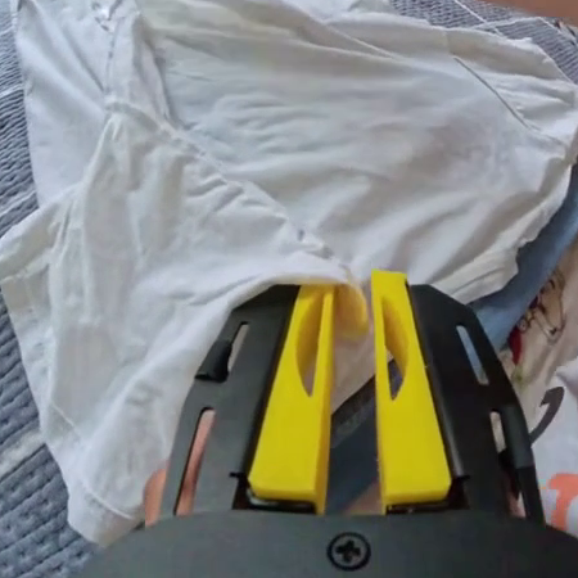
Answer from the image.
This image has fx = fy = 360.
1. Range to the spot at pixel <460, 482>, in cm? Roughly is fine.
6cm
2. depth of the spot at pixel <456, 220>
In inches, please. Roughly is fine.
10in
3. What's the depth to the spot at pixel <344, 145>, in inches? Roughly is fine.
11in
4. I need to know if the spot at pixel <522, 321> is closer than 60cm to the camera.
yes
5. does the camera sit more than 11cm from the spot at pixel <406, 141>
yes
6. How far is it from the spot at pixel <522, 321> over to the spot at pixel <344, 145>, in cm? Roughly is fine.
20cm
